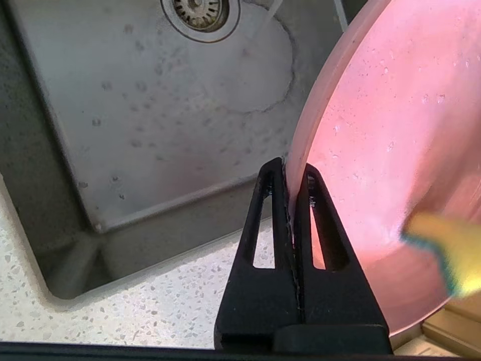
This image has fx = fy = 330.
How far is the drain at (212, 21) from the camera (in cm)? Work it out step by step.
True size ≈ 10.9 cm
Endpoints: (169, 21), (238, 21)
Size in the image = 238 - 169 = 69 px
Distance = focal length · true size / size in the image = 330 · 10.9 / 69 = 52.1 cm
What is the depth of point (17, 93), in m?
0.320
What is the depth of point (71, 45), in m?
0.425
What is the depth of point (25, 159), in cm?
27.5
